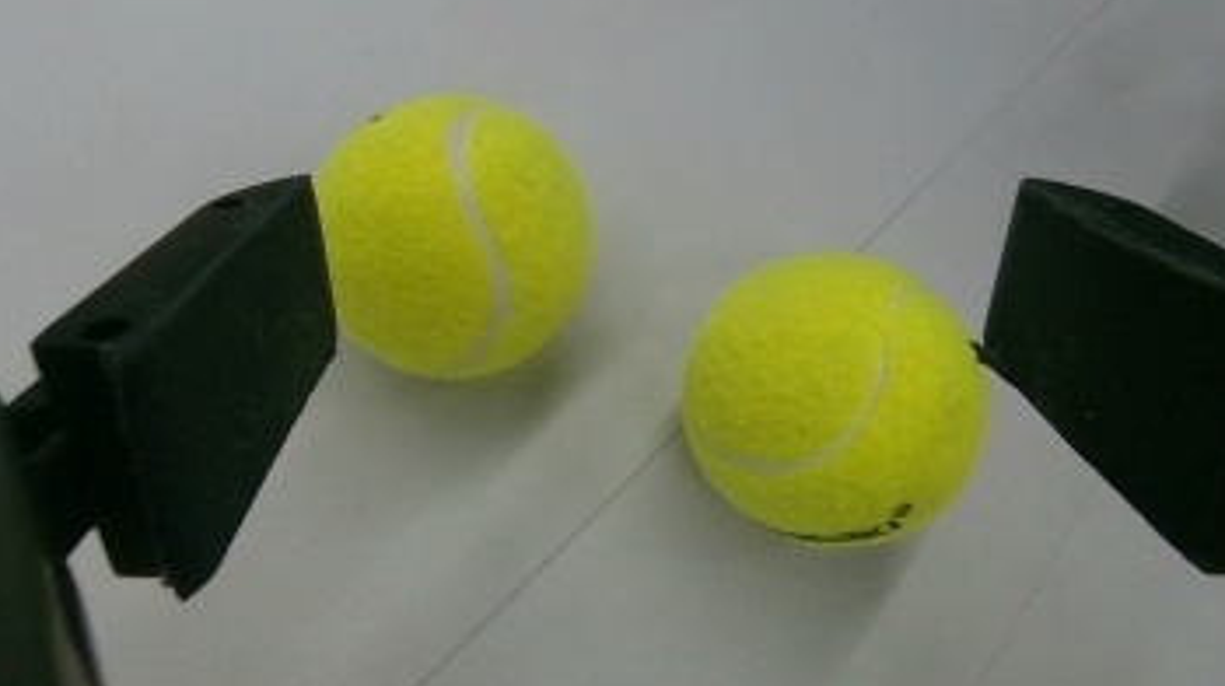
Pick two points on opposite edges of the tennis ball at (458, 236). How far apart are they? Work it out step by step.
Real size ≈ 6.2 cm
Edges: (433, 95), (483, 374)
Size in the image = √((483 - 433)² + (374 - 95)²) = 283 px
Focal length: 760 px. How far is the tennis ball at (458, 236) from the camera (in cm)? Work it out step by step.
Depth = focal length · real size / size in the image = 760 · 6.2 / 283 = 16.7 cm
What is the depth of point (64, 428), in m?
0.064
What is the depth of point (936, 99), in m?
0.286
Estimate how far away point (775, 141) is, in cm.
26.0
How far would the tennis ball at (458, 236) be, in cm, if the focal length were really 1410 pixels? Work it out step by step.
Depth = focal length · real size / size in the image = 1410 · 6.2 / 283 = 30.9 cm
